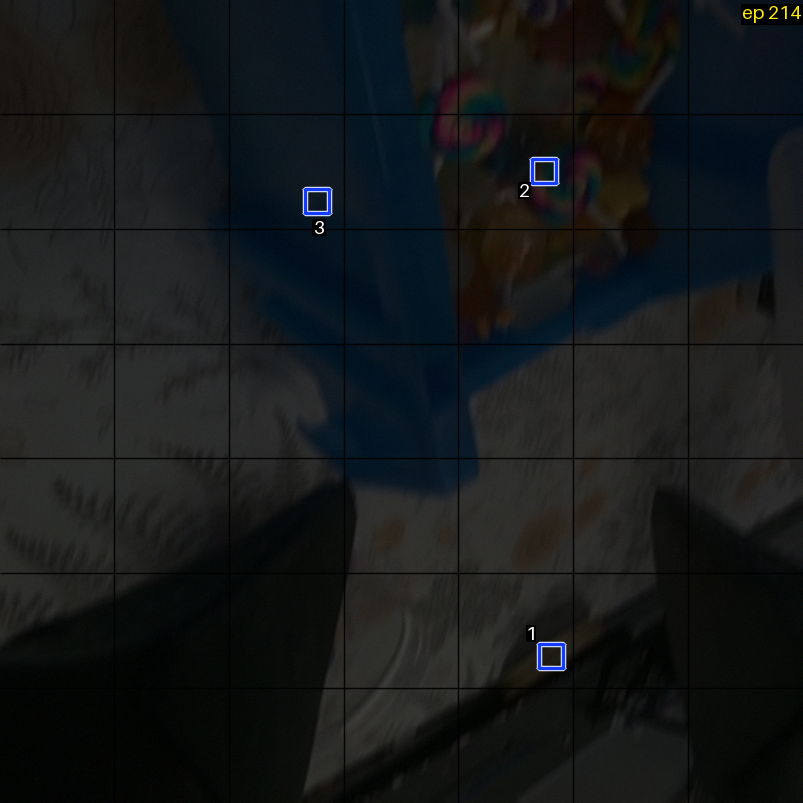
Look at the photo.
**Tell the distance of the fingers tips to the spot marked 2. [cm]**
12.6

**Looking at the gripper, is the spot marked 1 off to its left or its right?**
right

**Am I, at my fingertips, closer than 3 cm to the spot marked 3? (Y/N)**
N

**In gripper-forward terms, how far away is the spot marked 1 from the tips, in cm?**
9.2

